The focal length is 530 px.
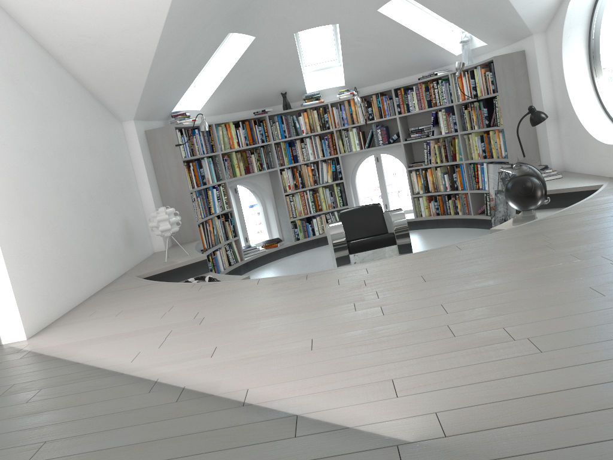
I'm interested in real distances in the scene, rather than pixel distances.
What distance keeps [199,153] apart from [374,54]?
271 cm

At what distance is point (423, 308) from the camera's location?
2486 millimetres

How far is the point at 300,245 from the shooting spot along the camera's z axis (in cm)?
779

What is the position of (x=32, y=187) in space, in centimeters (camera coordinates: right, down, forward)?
(-196, -19, 380)

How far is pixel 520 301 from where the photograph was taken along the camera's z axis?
233 cm

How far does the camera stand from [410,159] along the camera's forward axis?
301 inches

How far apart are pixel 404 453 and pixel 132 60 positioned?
4293mm

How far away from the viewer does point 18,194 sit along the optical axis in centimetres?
362

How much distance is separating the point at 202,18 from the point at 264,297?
2980 mm

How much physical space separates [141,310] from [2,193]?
1170 millimetres

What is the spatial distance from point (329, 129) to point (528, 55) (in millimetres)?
2912

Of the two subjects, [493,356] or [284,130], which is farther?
[284,130]

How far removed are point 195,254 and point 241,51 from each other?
2.75 m

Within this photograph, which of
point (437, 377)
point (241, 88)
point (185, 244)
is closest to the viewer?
point (437, 377)

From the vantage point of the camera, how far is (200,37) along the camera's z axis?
210 inches

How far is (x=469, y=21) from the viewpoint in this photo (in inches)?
232

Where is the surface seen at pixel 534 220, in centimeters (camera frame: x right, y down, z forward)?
(162, 5, 376)

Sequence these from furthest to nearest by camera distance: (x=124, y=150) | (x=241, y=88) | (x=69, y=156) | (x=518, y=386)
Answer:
(x=241, y=88) → (x=124, y=150) → (x=69, y=156) → (x=518, y=386)

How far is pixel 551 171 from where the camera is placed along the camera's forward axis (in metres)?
5.34

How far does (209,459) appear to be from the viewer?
5.25ft

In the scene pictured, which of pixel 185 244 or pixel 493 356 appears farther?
pixel 185 244

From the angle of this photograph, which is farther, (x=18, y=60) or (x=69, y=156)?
(x=69, y=156)

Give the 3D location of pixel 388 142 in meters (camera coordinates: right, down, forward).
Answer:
(1.18, -1.03, 7.62)
